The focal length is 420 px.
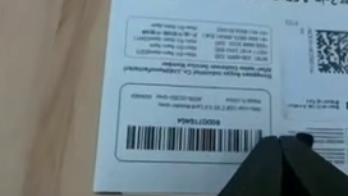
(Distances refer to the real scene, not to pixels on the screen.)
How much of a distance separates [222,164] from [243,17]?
0.152 ft

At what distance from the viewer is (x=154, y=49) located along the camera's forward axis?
4.94 inches

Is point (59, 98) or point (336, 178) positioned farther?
point (59, 98)

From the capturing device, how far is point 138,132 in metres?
0.119

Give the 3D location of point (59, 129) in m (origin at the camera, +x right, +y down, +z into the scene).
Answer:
(-0.031, 0.009, 0.120)

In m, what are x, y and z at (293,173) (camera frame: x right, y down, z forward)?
(0.024, 0.015, 0.082)

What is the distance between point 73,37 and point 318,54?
74mm

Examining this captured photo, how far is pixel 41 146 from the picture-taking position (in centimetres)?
11.9

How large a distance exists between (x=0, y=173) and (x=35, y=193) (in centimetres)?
1.1

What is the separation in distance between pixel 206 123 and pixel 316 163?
0.136 feet

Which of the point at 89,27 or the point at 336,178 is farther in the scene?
the point at 89,27

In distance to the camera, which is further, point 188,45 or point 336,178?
point 188,45

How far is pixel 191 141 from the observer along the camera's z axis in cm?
11.9

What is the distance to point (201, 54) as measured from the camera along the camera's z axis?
126 mm

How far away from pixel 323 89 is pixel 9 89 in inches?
3.55

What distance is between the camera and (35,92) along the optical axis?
0.122m

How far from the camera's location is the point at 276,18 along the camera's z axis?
12.8cm

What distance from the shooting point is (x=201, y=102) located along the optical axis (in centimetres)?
12.2

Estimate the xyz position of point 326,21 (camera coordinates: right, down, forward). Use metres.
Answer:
(0.049, -0.025, 0.127)

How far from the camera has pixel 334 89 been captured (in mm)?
122

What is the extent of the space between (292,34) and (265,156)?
0.052 metres
